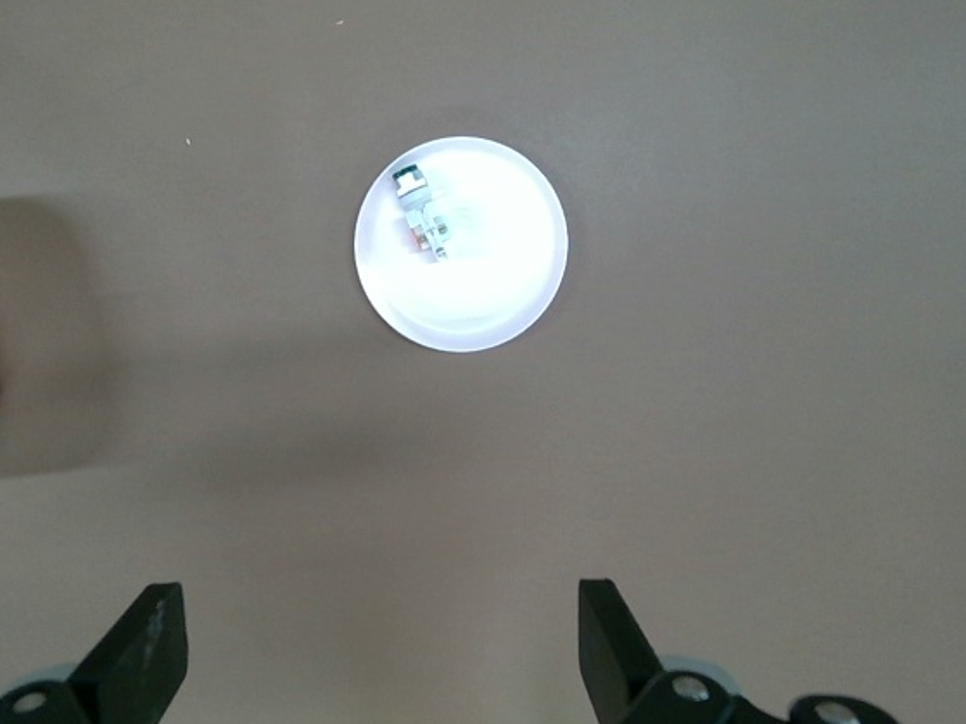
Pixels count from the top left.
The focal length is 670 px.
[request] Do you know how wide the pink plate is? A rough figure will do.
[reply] 185 mm.
